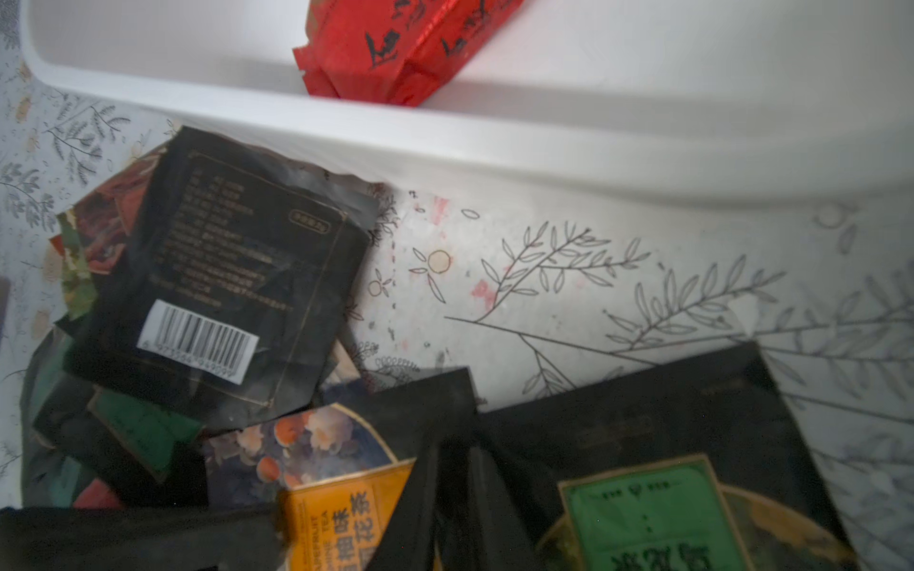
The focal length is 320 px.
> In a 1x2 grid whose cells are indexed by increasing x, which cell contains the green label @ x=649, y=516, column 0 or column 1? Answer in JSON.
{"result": "column 1"}
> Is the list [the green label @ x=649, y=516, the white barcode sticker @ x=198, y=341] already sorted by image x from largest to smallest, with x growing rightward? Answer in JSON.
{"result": "yes"}
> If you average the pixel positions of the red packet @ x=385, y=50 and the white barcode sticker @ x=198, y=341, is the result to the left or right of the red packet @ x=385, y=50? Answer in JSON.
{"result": "left"}
